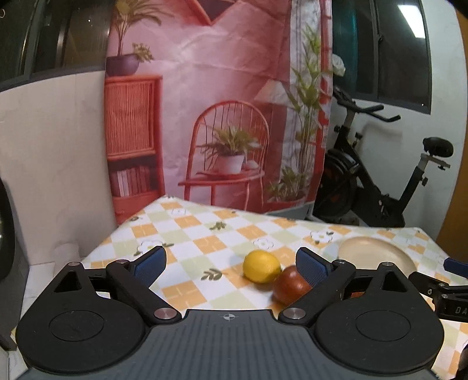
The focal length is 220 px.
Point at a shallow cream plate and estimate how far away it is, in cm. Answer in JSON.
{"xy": [371, 251], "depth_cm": 42.4}
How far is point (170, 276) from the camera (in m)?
0.354
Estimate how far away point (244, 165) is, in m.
1.046
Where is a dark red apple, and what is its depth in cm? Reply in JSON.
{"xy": [288, 285], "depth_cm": 28.6}
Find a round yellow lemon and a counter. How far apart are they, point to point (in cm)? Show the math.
Round yellow lemon: at (261, 266), depth ≈ 33.5 cm
Counter: at (205, 231), depth ≈ 50.6 cm
Gap across the image ≈ 11.2 cm
Depth gap = 50.6 − 33.5 = 17.1 cm
Total distance = √(gap across the image² + depth gap²) = √(11.2² + 17.1²) = 20.4 cm
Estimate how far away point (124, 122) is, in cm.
68.9
